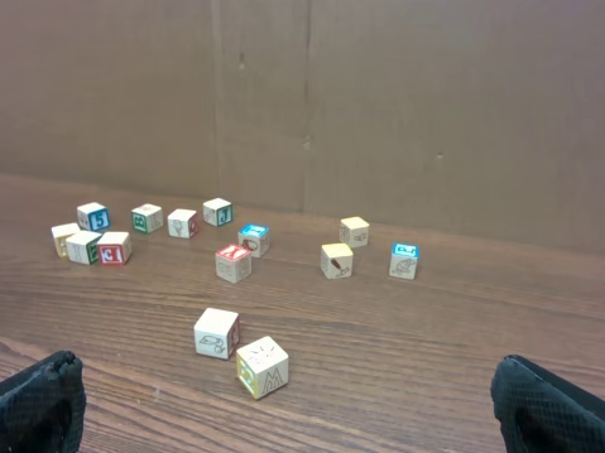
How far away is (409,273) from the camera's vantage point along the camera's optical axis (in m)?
0.48

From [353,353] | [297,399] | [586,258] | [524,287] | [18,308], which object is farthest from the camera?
[586,258]

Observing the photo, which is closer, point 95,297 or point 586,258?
point 95,297

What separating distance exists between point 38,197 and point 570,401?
0.79 meters

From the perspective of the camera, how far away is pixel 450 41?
0.50m

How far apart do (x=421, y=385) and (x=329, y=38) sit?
17.22 inches

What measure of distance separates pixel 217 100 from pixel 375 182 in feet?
0.89

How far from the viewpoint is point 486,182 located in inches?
22.03

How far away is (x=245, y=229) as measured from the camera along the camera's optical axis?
517mm

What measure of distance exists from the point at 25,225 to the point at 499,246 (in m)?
0.68

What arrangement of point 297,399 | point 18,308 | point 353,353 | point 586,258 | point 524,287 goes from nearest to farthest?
point 297,399 < point 353,353 < point 18,308 < point 524,287 < point 586,258

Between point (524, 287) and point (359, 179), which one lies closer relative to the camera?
point (524, 287)

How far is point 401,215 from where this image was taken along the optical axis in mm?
613

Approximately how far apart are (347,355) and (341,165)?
318mm

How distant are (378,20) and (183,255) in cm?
38.7

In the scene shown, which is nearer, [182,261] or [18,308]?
[18,308]

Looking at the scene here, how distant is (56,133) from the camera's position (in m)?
0.76

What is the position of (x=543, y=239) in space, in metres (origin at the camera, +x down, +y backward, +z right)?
(0.017, -0.569, 0.335)

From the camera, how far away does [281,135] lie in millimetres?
618

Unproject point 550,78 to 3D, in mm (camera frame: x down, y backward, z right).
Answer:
(-177, -489, 297)

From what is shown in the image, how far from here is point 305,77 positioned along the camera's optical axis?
1.879 feet

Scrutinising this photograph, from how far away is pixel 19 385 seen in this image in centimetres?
7.3

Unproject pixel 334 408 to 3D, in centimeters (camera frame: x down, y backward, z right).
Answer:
(13.9, -31.4, 2.4)
